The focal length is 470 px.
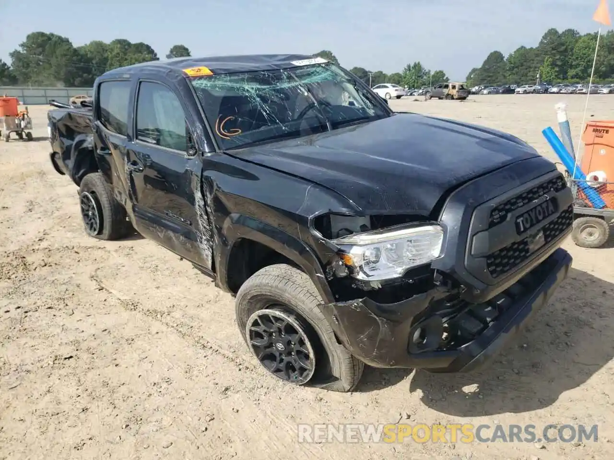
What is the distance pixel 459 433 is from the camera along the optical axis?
8.66 feet

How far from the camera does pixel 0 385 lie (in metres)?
3.19

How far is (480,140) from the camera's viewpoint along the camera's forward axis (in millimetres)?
3225

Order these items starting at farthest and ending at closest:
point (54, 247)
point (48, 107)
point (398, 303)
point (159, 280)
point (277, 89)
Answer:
1. point (48, 107)
2. point (54, 247)
3. point (159, 280)
4. point (277, 89)
5. point (398, 303)

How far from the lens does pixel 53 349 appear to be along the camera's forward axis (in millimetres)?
3602

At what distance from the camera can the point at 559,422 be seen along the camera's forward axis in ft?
8.75

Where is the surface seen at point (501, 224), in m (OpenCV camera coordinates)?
(1.00, -0.03, 2.43)

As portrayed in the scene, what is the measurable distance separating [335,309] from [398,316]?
1.03ft

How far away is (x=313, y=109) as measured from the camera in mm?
3729

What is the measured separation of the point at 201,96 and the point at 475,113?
20904 mm

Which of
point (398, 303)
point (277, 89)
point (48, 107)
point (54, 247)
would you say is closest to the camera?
point (398, 303)

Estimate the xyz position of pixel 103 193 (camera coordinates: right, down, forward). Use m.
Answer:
(-2.32, -0.41, 5.38)

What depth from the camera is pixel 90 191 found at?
220 inches

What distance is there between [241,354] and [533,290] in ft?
6.62

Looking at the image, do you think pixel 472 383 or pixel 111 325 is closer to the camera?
pixel 472 383

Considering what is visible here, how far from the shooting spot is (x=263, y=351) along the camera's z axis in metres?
3.14

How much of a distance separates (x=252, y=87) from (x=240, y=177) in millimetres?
1051

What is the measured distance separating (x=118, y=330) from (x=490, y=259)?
2953 mm

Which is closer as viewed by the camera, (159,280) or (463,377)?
(463,377)

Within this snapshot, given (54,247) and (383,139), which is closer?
(383,139)

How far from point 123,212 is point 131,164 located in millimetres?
1614

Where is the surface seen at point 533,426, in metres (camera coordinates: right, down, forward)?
(1.27, 1.11, 2.65)

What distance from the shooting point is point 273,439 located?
2.66 m
